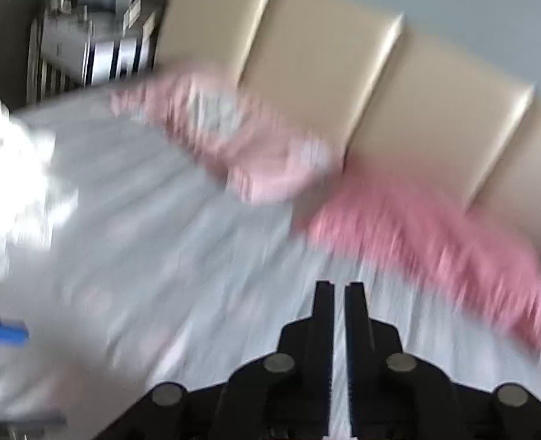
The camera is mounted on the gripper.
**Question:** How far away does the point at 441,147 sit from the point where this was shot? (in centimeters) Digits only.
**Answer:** 103.9

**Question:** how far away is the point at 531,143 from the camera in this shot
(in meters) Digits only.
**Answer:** 0.893

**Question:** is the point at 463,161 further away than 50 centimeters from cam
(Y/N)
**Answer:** Y.

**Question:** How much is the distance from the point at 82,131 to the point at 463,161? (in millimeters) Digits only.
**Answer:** 1175

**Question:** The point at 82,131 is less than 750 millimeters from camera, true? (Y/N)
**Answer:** N.

